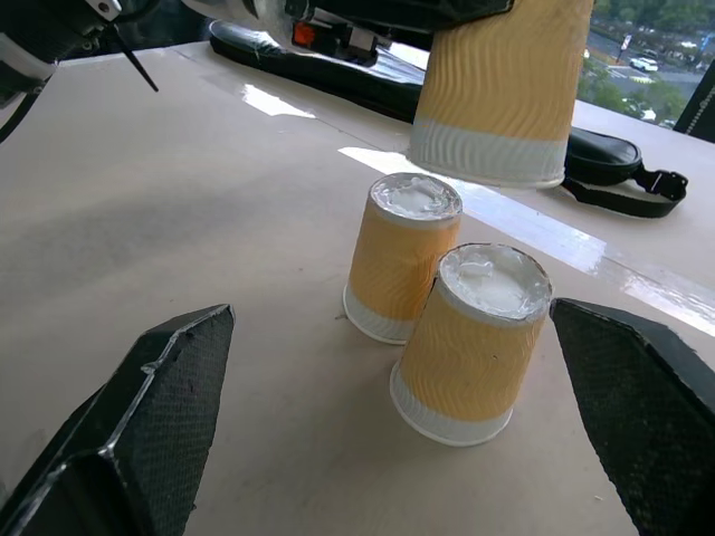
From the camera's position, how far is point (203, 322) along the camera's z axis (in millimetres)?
84

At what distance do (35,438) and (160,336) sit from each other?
7.35 inches

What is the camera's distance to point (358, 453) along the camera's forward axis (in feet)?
0.694

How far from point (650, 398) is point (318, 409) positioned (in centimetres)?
18.0

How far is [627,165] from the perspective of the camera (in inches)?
18.10

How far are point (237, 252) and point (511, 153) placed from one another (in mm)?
209

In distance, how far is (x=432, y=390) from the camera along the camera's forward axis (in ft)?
0.703

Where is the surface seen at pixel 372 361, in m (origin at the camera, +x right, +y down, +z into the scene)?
(0.011, 0.053, 0.255)

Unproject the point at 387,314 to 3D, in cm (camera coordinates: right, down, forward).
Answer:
(2.0, 2.6, 25.9)

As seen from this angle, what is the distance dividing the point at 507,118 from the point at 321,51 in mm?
95

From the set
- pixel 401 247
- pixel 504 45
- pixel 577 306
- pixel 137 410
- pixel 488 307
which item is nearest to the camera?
pixel 137 410

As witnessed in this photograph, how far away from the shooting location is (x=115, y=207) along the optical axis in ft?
1.141

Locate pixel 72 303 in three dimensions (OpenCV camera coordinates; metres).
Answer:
(-0.173, 0.021, 0.268)

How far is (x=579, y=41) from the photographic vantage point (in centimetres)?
16.2

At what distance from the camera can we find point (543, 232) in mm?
369

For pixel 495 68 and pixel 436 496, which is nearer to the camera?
pixel 495 68

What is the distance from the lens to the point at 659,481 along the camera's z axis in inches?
2.63

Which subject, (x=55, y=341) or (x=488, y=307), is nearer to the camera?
(x=488, y=307)

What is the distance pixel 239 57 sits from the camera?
2.135ft

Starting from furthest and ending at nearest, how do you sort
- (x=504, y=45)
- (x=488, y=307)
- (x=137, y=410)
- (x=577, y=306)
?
1. (x=488, y=307)
2. (x=504, y=45)
3. (x=577, y=306)
4. (x=137, y=410)

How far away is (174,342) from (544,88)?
0.512 ft

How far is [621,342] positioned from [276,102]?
533 millimetres

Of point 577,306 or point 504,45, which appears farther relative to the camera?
point 504,45
